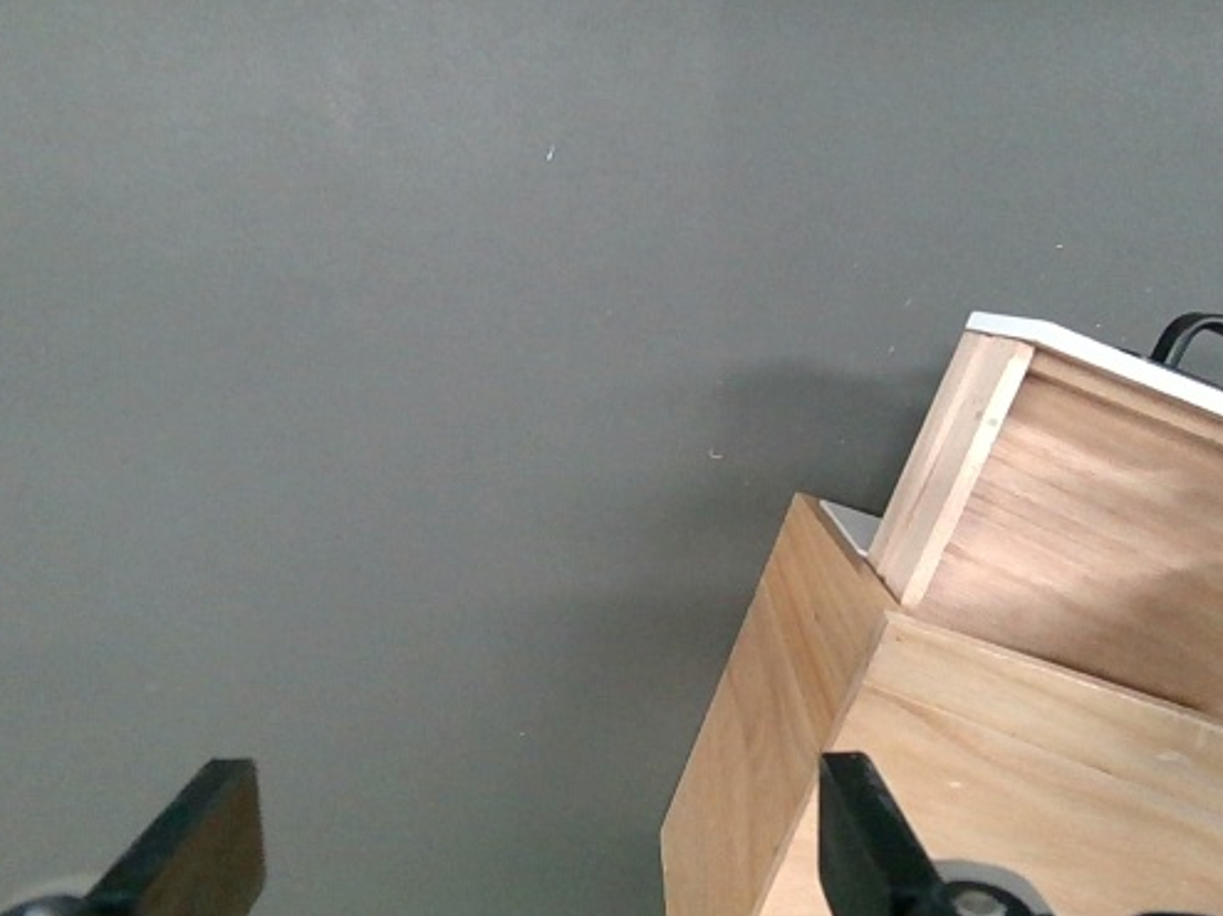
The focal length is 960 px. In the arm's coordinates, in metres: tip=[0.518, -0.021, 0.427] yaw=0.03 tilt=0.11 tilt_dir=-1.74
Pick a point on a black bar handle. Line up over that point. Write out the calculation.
Black bar handle: at (1177, 335)
Spot straight below the gripper: (603, 421)
Error right in the picture ≈ 0.260 m
Error up in the picture ≈ 0.060 m
Picture right, in the arm's axes = (cos(yaw), sin(yaw)) = (cos(0.03), sin(0.03)) = (1.000, 0.030)
Picture up, in the arm's axes = (-sin(yaw), cos(yaw)) = (-0.030, 1.000)
Move = error right · picture right + error up · picture up = 0.260 · (1.000, 0.030) + 0.060 · (-0.030, 1.000) = (0.258, 0.068) m
New position = tip + move = (0.518, -0.021) + (0.258, 0.068) = (0.776, 0.047) m
Distance to move = √(0.258² + 0.068²) = 0.267 m
Already lined up (within 0.02 m)? 0.267 ≥ 0.02, so no
